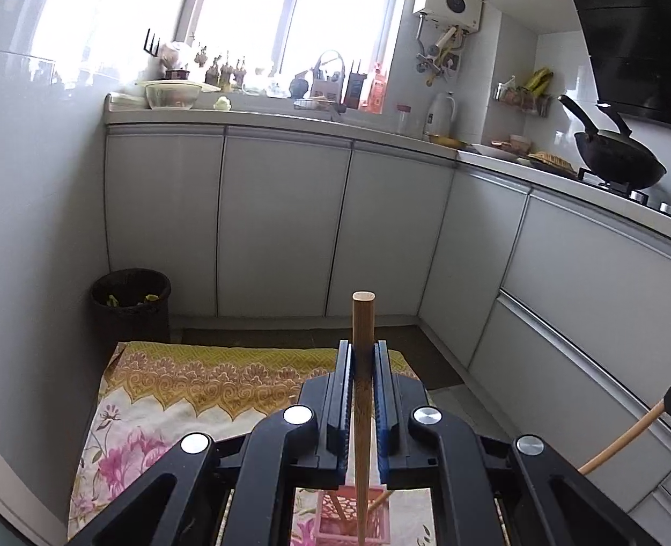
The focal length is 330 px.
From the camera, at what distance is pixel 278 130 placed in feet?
3.040

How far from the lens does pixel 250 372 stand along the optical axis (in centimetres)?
58.1

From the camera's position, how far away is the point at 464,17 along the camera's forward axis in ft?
3.934

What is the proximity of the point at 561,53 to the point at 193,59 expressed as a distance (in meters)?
1.749

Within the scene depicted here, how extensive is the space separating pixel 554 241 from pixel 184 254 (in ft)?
3.597

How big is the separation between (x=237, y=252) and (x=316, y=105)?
0.740 meters

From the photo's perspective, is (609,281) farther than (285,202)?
No

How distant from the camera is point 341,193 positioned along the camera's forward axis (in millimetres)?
1067

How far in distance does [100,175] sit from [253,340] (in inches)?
30.50

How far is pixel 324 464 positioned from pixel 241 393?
20.53 inches

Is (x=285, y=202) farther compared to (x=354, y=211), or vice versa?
(x=354, y=211)

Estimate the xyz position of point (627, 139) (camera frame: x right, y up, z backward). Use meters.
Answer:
(0.820, 0.386, -0.605)

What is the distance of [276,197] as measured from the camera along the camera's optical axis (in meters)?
1.015

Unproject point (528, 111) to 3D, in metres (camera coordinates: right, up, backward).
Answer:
(0.905, 0.779, -1.248)

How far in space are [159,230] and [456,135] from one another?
1.409 metres

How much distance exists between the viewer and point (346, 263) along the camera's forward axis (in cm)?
118.3

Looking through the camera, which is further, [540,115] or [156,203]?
[540,115]

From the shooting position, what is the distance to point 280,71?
4.596ft

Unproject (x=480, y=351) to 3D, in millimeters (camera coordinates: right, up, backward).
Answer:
(469, -259, -984)

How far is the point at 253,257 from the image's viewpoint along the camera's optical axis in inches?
42.43

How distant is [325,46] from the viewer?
1.392 meters

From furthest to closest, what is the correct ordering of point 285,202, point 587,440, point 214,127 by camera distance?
point 285,202
point 214,127
point 587,440

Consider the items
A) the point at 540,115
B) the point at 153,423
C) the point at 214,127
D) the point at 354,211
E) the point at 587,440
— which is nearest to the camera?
the point at 153,423
